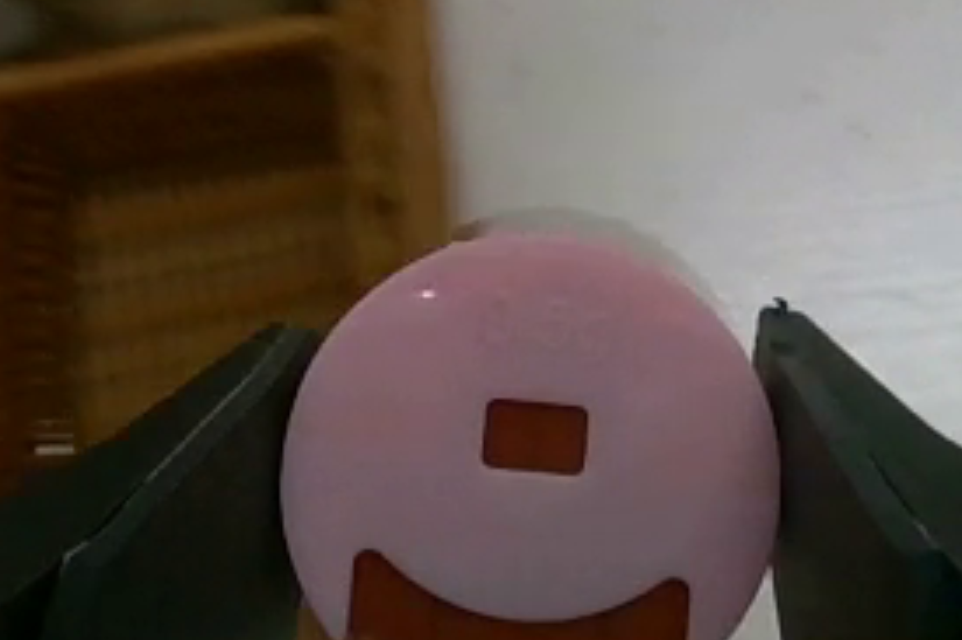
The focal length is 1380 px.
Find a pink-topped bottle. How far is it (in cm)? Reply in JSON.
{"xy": [533, 456], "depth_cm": 12.3}
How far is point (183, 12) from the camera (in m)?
0.302
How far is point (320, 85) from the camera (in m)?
0.317
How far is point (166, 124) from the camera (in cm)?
32.4
